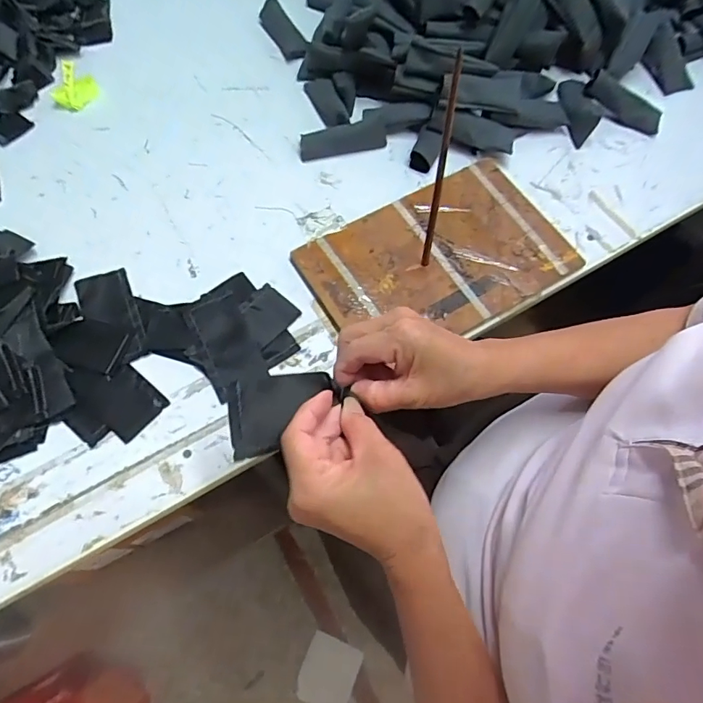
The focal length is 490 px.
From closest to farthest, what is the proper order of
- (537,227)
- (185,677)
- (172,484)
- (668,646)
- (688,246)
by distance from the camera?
(668,646) → (172,484) → (537,227) → (688,246) → (185,677)

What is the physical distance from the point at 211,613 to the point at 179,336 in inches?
32.37

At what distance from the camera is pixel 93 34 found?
70.7cm

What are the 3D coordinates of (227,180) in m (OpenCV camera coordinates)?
(-0.150, -0.207, 0.592)

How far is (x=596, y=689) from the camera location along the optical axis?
0.662 feet

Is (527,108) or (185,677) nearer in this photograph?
(527,108)

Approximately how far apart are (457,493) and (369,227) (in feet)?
1.00

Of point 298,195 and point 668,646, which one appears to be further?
point 298,195

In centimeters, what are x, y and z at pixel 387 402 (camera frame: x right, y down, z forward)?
(2.5, 3.5, 33.4)

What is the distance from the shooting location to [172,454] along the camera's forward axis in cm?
45.8

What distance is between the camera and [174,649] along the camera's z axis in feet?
3.34

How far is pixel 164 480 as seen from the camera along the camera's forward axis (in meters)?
0.45

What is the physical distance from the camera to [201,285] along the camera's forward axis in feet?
1.75

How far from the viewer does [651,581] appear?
209 mm

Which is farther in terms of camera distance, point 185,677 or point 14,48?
point 185,677

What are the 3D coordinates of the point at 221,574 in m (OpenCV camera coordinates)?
(-0.291, 0.498, 1.088)

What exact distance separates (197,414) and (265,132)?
37.5cm

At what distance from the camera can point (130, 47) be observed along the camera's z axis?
729 mm

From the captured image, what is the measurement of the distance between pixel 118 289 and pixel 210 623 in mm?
842

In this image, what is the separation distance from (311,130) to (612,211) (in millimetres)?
378

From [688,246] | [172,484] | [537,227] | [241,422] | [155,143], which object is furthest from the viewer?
[688,246]

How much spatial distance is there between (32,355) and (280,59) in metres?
0.51

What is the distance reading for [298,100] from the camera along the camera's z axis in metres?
0.65
